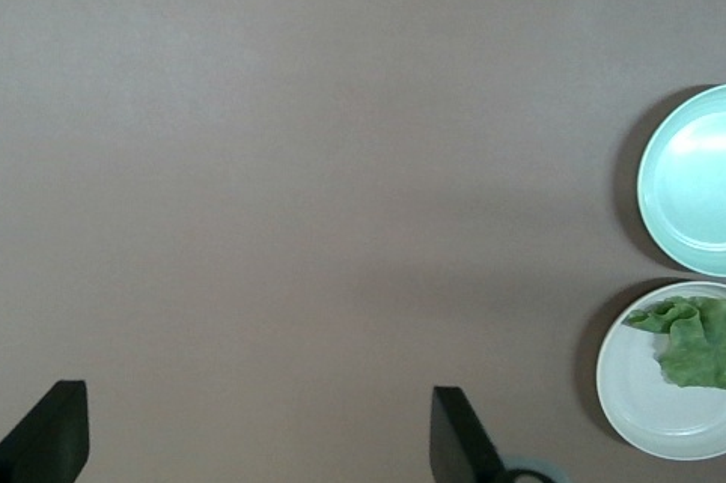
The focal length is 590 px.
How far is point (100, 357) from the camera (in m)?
0.663
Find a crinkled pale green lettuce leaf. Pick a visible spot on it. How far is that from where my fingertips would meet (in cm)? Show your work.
Where the fingertips would meet: at (260, 415), depth ≈ 16.4 cm
Crinkled pale green lettuce leaf: at (719, 342), depth ≈ 61.7 cm
Ahead = object depth - fingertip depth = 61.7 - 16.4 = 45.3 cm
Right of the fingertips ≈ 46.1 cm
Down from the fingertips ≈ 9.6 cm
Distance = √(ahead² + right² + down²) = √(45.3² + 46.1² + 9.6²) = 65.3 cm
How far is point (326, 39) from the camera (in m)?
0.609
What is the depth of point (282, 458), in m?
0.669
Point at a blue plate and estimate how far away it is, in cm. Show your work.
Location: (705, 181)
Edges: (705, 91), (705, 273)
Apparent size = 273 - 91 = 182 px
Real size ≈ 18.8 cm
Depth = focal length × real size / apparent size = 590 × 18.8 / 182 = 60.9 cm
